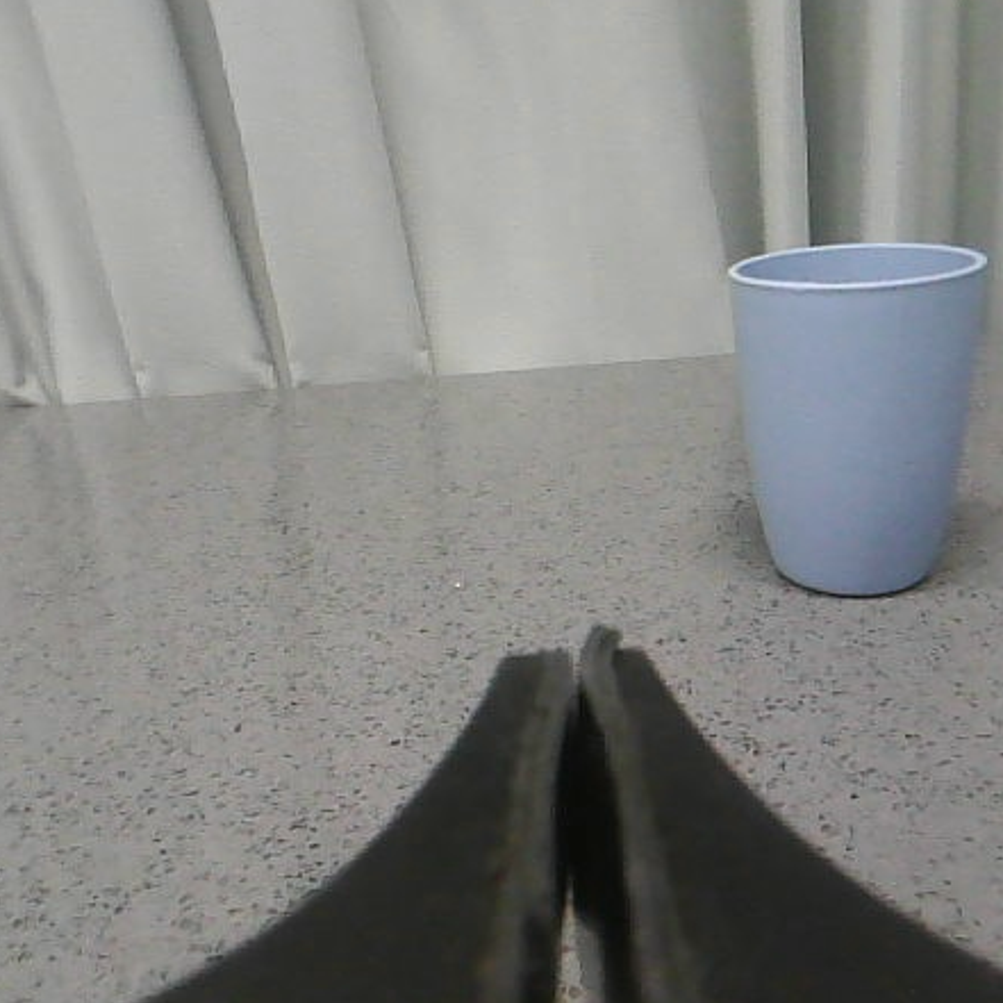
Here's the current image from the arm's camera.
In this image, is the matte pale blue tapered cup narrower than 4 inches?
yes
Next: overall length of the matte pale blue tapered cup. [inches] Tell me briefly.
The estimated length of the matte pale blue tapered cup is 4.8 inches.
